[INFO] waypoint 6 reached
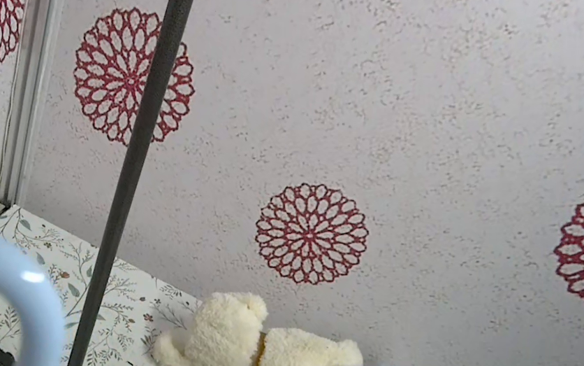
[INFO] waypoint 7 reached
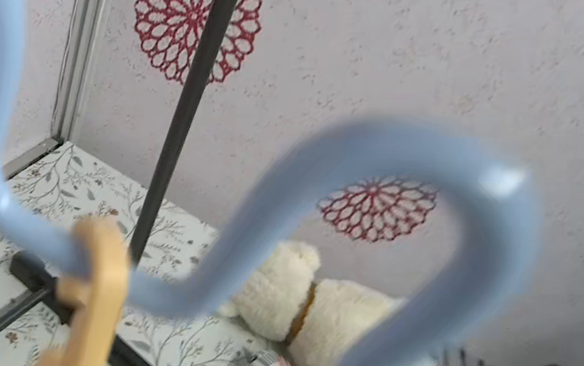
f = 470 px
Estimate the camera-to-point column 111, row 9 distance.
Around 31.0 inches.
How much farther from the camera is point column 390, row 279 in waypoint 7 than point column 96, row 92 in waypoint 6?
4.6 inches.
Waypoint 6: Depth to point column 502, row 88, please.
Around 29.6 inches.
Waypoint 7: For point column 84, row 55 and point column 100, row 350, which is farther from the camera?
Point column 84, row 55.
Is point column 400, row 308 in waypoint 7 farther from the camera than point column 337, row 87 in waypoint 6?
No.
